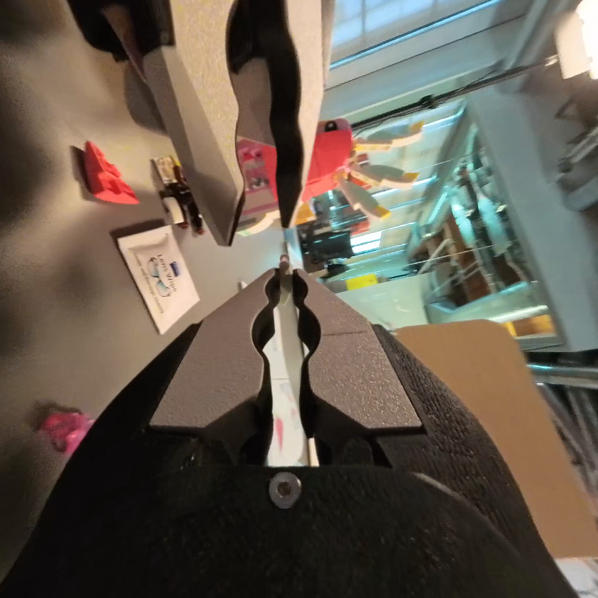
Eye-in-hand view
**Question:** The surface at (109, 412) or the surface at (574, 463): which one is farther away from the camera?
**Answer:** the surface at (574, 463)

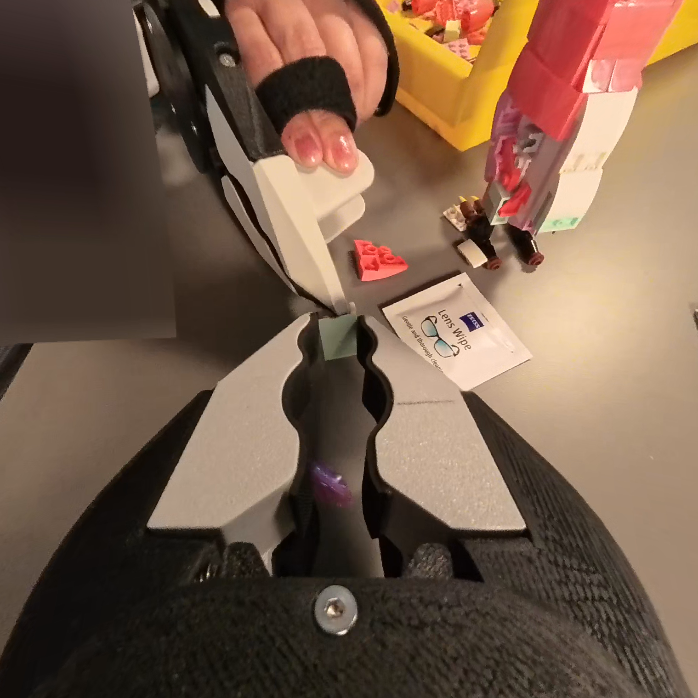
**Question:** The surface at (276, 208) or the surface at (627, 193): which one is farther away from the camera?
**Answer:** the surface at (627, 193)

